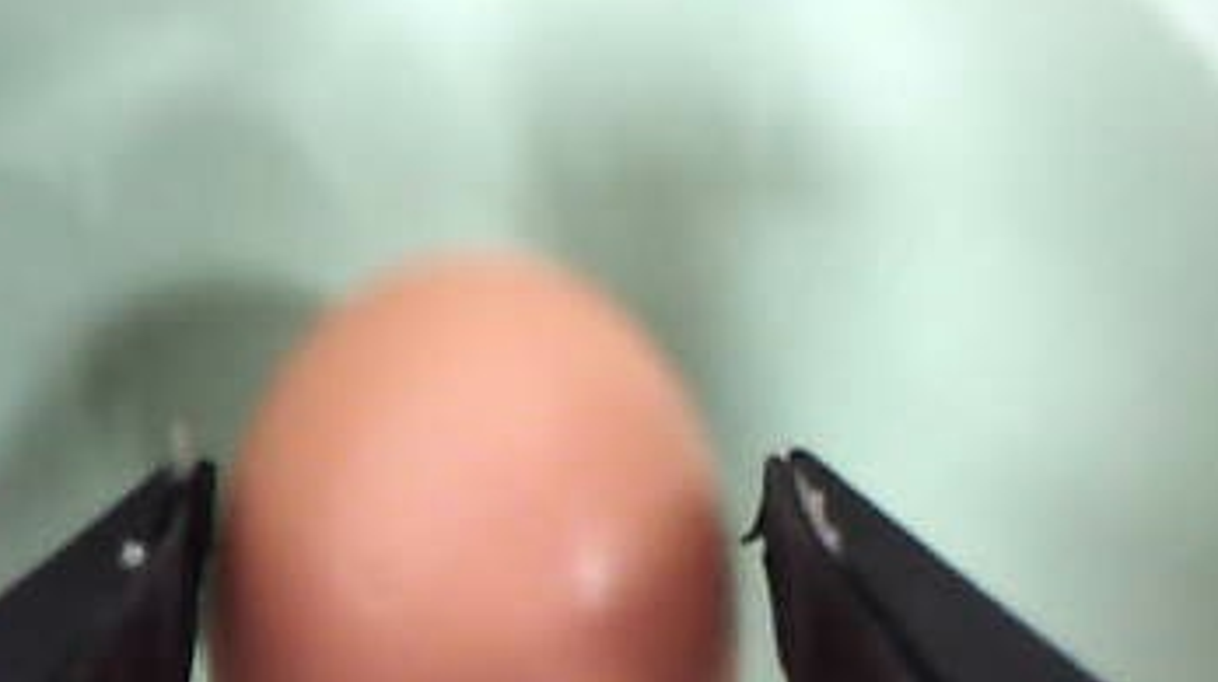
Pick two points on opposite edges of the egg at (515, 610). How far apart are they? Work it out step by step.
Physical span ≈ 3.4 cm
Edges: (211, 610), (729, 610)
Apparent span = 729 - 211 = 518 px
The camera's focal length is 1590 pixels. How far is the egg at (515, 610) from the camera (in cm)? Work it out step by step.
Depth = focal length * physical span / apparent span = 1590 * 3.4 / 518 = 10.4 cm
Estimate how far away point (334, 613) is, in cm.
9.8
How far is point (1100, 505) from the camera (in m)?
0.137
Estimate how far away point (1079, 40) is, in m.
0.130
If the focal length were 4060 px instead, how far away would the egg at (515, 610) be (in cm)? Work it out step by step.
Depth = focal length * physical span / apparent span = 4060 * 3.4 / 518 = 26.6 cm
